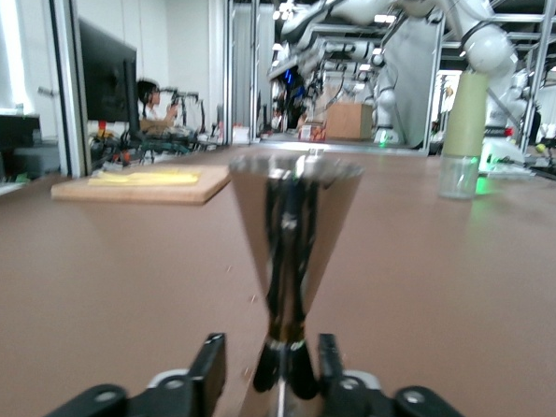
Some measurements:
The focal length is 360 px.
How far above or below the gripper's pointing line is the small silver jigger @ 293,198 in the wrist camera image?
Seen from the wrist camera, the small silver jigger @ 293,198 sits off the gripper axis vertically, at 7.2 centimeters up.
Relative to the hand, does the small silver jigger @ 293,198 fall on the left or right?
Relative to the gripper, the small silver jigger @ 293,198 is on the right.
